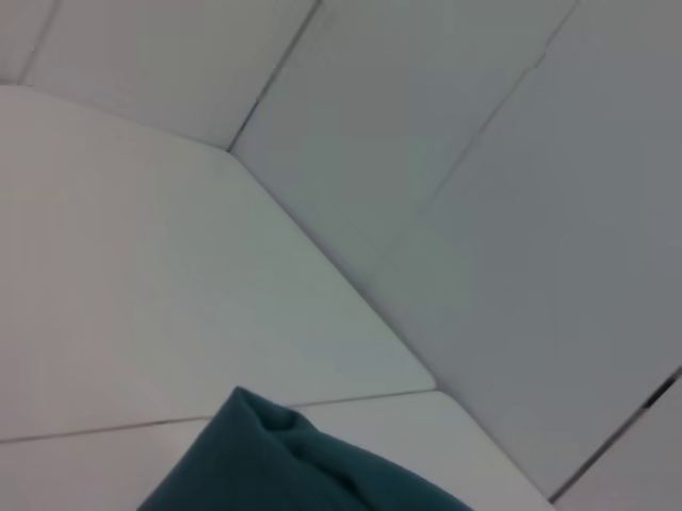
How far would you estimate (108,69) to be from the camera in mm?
916

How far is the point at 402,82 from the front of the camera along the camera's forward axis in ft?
3.149

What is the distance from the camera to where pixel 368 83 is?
0.996m

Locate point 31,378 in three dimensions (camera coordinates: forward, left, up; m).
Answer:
(0.462, 0.213, -0.084)

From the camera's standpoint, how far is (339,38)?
1.035 m

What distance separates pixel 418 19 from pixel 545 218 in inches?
14.04

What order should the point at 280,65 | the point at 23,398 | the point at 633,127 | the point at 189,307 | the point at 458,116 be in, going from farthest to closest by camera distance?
the point at 280,65 → the point at 458,116 → the point at 633,127 → the point at 189,307 → the point at 23,398

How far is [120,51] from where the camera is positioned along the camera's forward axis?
91.0 centimetres

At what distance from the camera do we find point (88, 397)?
47.8 centimetres

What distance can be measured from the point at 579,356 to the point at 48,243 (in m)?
0.600

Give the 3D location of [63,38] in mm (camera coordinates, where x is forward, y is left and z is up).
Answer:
(852, 352, 288)

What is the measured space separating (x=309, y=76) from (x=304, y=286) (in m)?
0.388

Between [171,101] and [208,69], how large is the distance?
7.6cm

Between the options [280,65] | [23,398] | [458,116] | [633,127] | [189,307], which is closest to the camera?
[23,398]

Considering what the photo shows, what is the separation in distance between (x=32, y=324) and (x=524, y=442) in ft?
1.935

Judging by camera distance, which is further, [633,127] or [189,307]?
[633,127]

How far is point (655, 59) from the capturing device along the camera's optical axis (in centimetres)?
75.9

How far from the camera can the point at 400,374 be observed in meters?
0.830

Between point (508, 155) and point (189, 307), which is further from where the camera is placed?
point (508, 155)

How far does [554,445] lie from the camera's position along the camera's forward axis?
793mm

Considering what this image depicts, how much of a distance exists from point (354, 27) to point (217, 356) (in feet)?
2.045

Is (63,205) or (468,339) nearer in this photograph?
(63,205)

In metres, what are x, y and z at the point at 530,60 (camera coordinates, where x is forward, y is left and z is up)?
(0.849, -0.254, 0.260)
